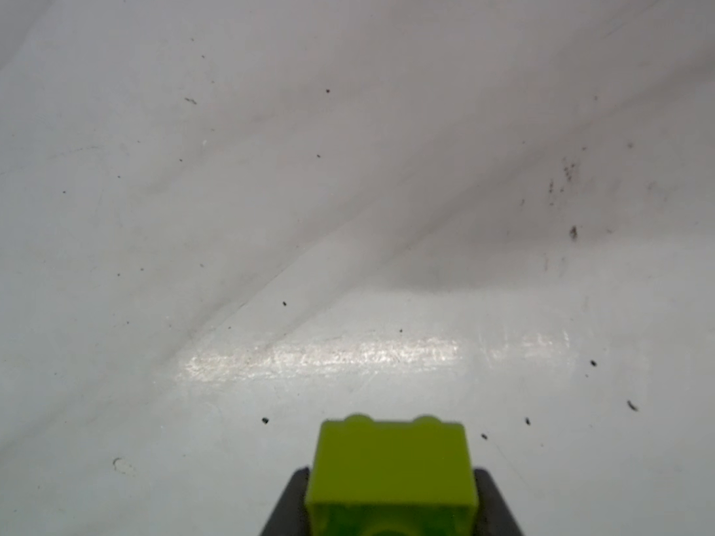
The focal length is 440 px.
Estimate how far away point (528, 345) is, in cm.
15.4
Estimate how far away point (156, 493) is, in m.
0.187
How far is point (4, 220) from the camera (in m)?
0.160
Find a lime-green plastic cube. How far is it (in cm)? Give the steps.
Location: (391, 489)
Opposite edges: (308, 512), (474, 518)
Size in the image = √((474 − 308)² + (518 − 512)²) = 166 px
Real size ≈ 3.1 cm
Depth = focal length × real size / size in the image = 440 × 3.1 / 166 = 8.2 cm
